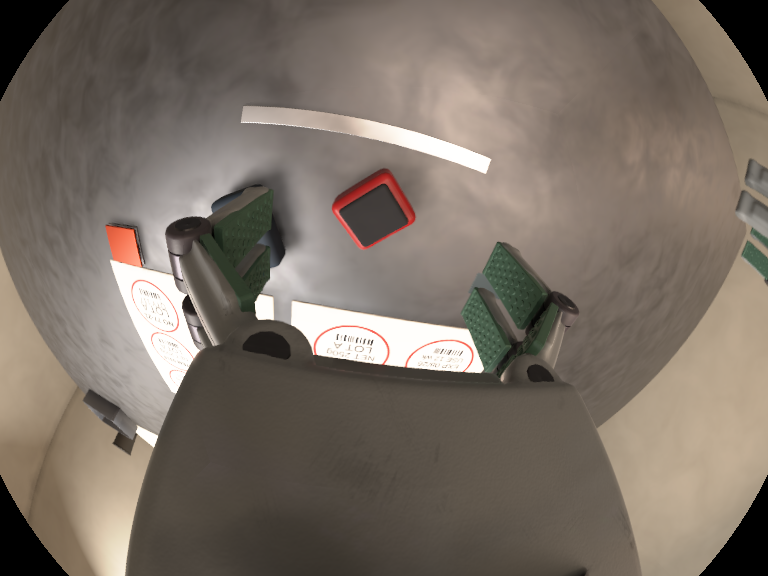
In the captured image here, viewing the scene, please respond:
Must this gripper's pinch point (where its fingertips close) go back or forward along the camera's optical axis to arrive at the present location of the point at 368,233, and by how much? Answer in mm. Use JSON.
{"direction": "forward", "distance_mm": 48}

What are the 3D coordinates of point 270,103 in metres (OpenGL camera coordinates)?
(-0.085, 0.138, -0.145)

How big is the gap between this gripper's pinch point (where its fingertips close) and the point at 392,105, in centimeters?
12.0

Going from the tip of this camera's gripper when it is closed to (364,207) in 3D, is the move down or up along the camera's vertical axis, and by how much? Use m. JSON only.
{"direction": "up", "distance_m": 0.038}

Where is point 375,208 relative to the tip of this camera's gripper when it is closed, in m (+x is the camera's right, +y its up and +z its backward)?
(-0.004, 0.038, -0.037)

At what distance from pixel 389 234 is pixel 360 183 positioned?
0.140 ft

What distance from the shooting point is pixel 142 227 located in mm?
188

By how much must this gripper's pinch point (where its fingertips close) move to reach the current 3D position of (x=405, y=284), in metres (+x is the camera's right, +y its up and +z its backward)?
(0.022, -0.012, -0.118)

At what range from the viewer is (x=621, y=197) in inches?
7.39

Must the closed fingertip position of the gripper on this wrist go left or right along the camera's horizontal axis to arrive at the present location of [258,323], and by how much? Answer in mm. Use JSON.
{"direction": "left", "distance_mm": 21}

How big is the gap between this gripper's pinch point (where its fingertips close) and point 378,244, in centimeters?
9.5

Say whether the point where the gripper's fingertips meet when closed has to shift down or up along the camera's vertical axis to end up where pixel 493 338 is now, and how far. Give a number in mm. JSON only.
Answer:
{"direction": "down", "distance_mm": 39}

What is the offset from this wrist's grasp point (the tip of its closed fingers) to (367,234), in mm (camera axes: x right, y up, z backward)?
(-10, 22, -48)

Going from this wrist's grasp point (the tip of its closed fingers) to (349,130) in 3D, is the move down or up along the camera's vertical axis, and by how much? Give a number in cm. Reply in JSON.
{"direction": "up", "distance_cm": 9.9}

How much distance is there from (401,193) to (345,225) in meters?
0.046

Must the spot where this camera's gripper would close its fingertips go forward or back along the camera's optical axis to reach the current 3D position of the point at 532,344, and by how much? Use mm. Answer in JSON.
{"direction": "back", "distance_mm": 66}

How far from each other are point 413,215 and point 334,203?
57 millimetres

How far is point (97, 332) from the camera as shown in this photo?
0.285 m

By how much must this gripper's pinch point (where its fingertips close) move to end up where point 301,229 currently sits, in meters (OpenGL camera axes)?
(-0.069, 0.035, -0.080)

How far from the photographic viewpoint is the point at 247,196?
8.9cm
